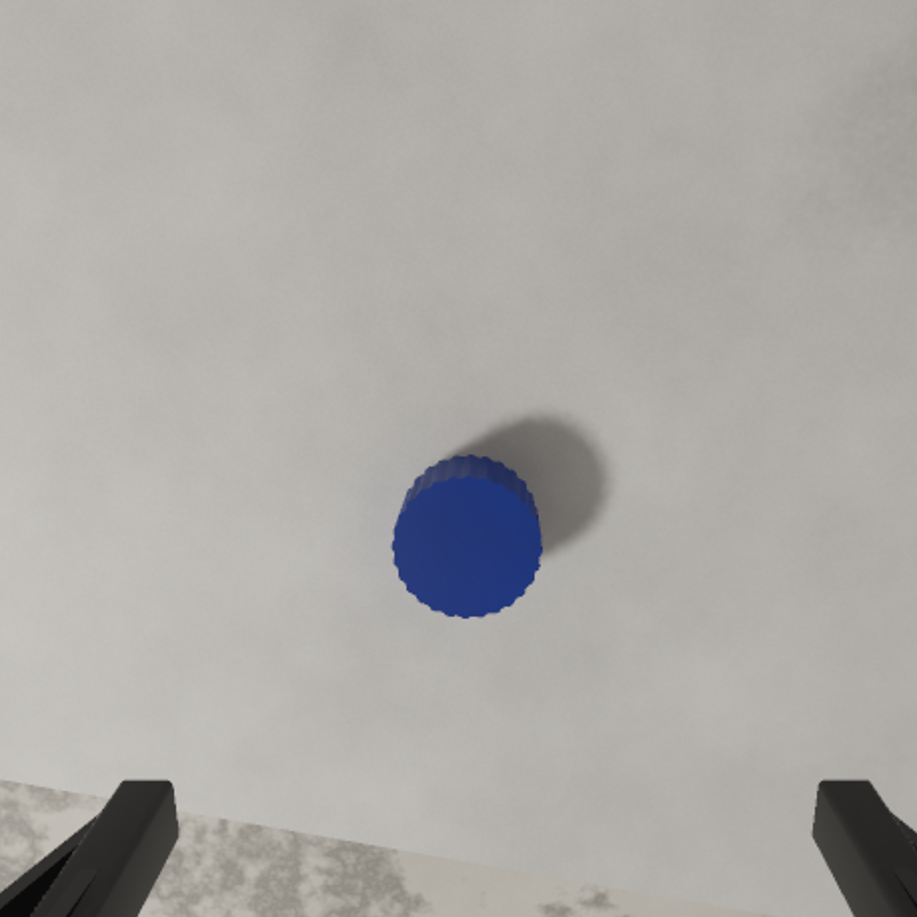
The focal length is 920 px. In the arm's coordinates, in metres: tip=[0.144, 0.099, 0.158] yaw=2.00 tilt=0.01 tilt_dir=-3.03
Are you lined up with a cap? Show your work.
Cap: at (467, 537)
Where the gripper would land: (494, 508)
Offset right in the image ≈ -0.007 m
Offset up in the image ≈ -0.008 m
Image right, in the arm's axes = (cos(yaw), sin(yaw)) = (cos(2.00), sin(2.00)) = (-0.416, 0.909)
Image up, in the arm's axes = (-sin(yaw), cos(yaw)) = (-0.909, -0.416)
Move = offset right × image right + offset up × image up = -0.007 × (-0.416, 0.909) + (-0.008) × (-0.909, -0.416) = (0.010, -0.003) m
New position = tip + move = (0.144, 0.099) + (0.010, -0.003) = (0.154, 0.096) m
Distance to move = √(0.010² + (-0.003)²) = 0.010 m
Lined up (within 0.02 m)? 0.010 < 0.02, so yes
